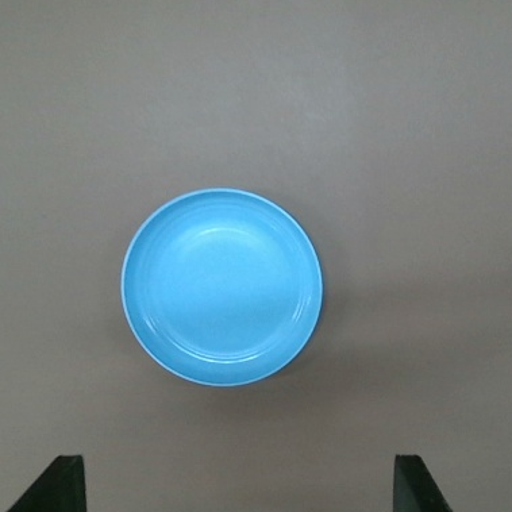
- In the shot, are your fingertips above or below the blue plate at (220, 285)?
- Below
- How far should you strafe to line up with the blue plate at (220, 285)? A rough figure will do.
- Left 2 inches
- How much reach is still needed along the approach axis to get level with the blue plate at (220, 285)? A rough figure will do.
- Approximately 15 inches
